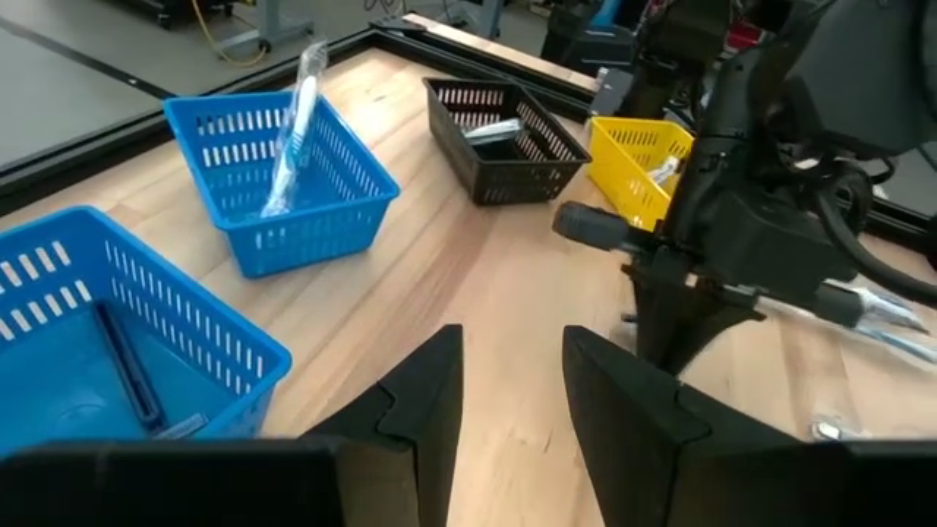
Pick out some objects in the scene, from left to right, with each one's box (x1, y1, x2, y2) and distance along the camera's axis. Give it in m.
- blue plastic basket: [0, 208, 291, 455]; 0.231 m
- blue plastic basket: [164, 92, 400, 278]; 0.364 m
- clear plastic package: [261, 38, 328, 218]; 0.341 m
- toothbrush in clear packaging: [261, 78, 318, 217]; 0.334 m
- black plastic basket: [425, 79, 591, 205]; 0.398 m

